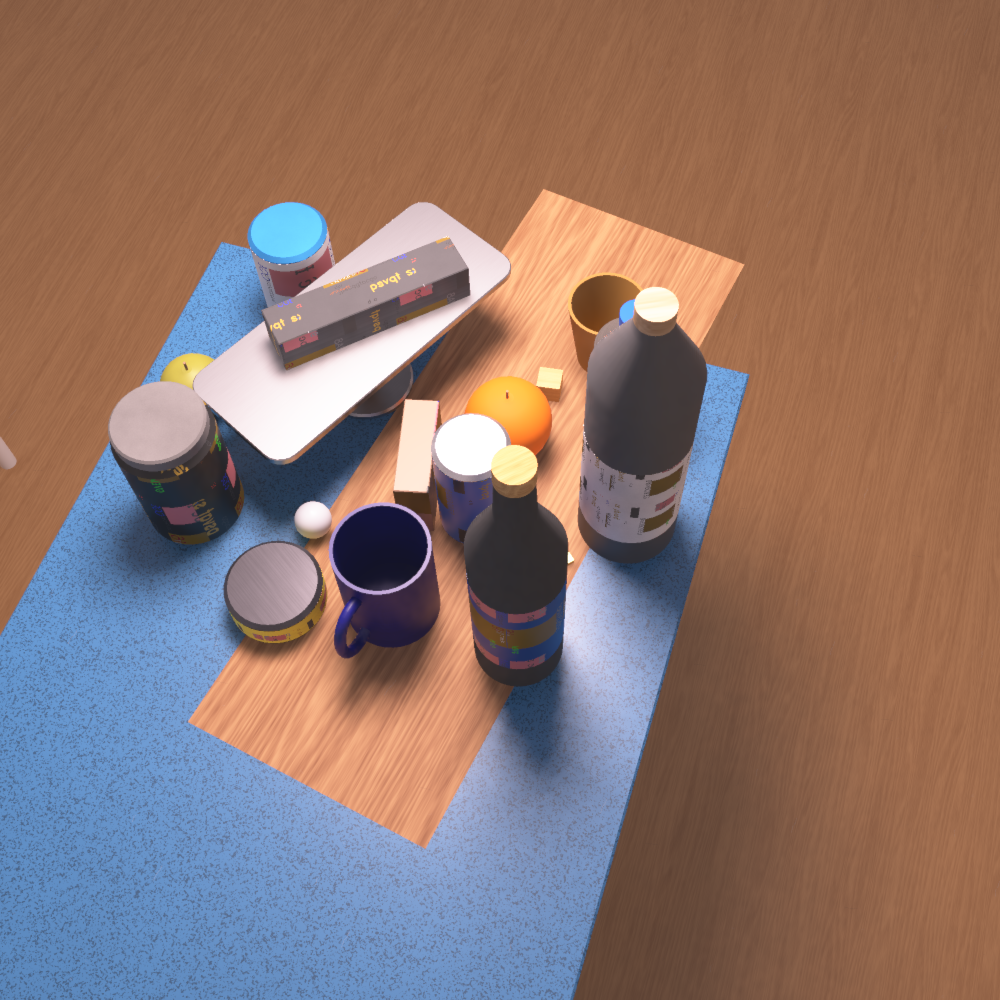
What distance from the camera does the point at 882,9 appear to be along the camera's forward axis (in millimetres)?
2643

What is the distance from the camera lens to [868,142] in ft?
8.066

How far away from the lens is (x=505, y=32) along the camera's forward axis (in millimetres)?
2635

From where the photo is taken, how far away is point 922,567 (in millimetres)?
2006

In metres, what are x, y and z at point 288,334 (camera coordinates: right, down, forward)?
(-0.181, -0.142, 1.062)

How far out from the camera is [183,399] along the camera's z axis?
102.0 centimetres

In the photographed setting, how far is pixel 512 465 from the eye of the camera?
79.8cm

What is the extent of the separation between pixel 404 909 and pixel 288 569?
297 millimetres

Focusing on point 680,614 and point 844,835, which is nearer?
point 680,614

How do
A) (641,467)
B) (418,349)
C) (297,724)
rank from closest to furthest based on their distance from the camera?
1. (641,467)
2. (297,724)
3. (418,349)

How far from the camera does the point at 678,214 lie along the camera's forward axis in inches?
93.68

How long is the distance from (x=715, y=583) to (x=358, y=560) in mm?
1050

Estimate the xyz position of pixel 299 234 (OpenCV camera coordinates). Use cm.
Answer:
(-18.5, -24.5, 114.5)

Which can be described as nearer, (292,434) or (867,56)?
(292,434)

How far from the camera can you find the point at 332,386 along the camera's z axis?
1082 millimetres

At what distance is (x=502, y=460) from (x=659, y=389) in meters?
0.146

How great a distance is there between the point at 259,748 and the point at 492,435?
0.321 meters
